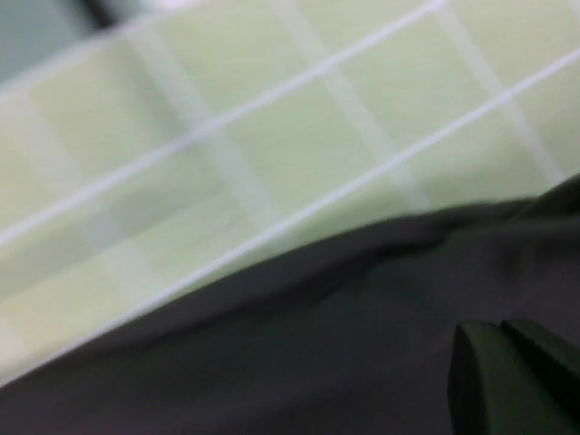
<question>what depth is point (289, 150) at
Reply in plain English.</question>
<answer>Point (289, 150) sits about 17.2 centimeters away.</answer>
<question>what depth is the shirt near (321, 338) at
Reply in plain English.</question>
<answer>The shirt near (321, 338) sits about 16.0 centimeters away.</answer>
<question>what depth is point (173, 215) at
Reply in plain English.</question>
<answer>Point (173, 215) sits about 16.7 centimeters away.</answer>
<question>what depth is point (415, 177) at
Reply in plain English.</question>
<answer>Point (415, 177) sits about 17.7 centimeters away.</answer>
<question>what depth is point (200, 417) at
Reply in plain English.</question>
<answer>Point (200, 417) sits about 15.7 centimeters away.</answer>
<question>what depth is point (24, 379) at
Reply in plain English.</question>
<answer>Point (24, 379) sits about 16.0 centimeters away.</answer>
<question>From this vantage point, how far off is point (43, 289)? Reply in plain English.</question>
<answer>I'd say 16.2 centimeters.</answer>
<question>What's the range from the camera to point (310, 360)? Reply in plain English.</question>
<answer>Close to 15.9 centimeters.</answer>
